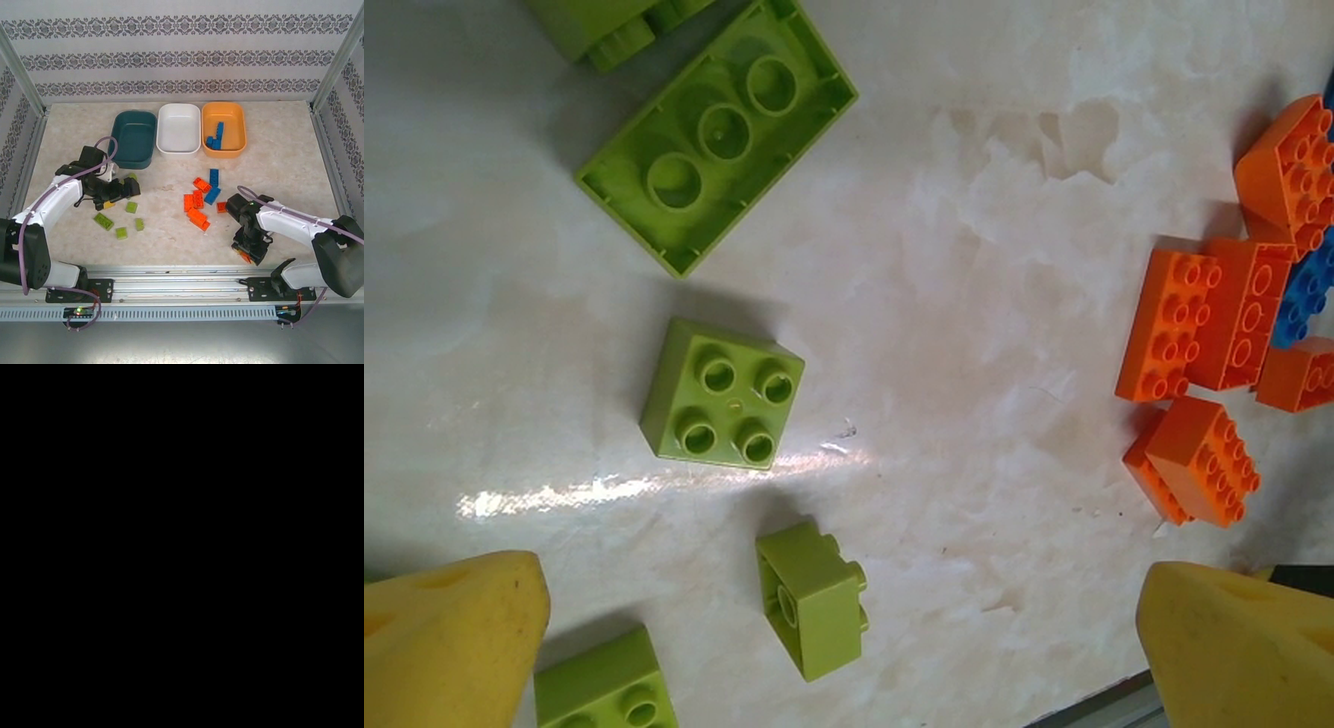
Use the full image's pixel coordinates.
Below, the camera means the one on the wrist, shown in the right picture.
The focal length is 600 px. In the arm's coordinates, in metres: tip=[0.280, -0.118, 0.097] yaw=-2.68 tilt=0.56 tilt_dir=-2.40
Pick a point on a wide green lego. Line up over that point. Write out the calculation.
Wide green lego: at (720, 128)
Going straight down, the gripper lands at: (711, 442)
Error right in the picture ≈ 0.011 m
Error up in the picture ≈ 0.073 m
Picture right, in the arm's axes = (cos(yaw), sin(yaw)) = (cos(-2.68), sin(-2.68)) = (-0.895, -0.445)
Picture up, in the arm's axes = (-sin(yaw), cos(yaw)) = (0.445, -0.895)
Move = error right × picture right + error up × picture up = 0.011 × (-0.895, -0.445) + 0.073 × (0.445, -0.895) = (0.023, -0.070) m
Goal = tip + move = (0.280, -0.118) + (0.023, -0.070) = (0.303, -0.188) m
Length of the move = √(0.023² + (-0.070)²) = 0.074 m
Lined up before moving (within 0.02 m)? 0.074 ≥ 0.02, so no
